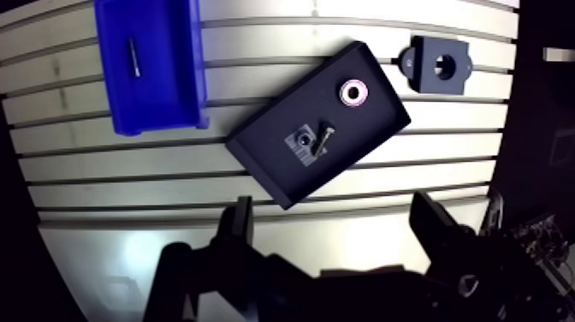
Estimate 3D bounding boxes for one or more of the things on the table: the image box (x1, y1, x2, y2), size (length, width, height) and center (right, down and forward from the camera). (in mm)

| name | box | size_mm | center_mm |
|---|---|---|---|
| black tray | [226, 41, 411, 209] | [211, 139, 29] | [45, -42, 414] |

